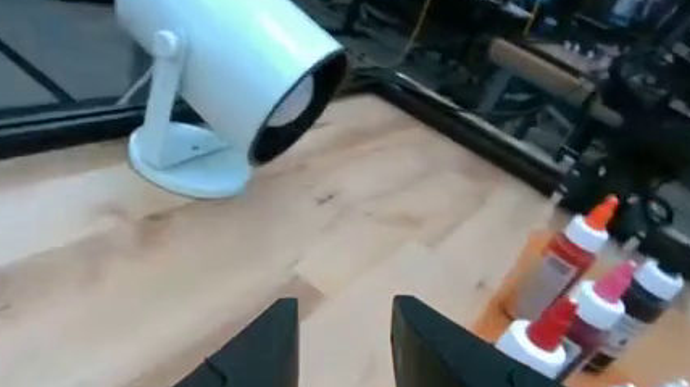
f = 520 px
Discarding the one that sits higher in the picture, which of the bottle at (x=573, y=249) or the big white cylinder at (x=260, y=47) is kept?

The bottle

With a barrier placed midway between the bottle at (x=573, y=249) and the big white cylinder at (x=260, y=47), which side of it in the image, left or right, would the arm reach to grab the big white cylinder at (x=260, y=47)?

Left

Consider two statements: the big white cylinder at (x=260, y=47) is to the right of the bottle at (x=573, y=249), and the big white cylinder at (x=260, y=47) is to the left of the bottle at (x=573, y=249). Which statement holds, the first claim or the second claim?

The second claim

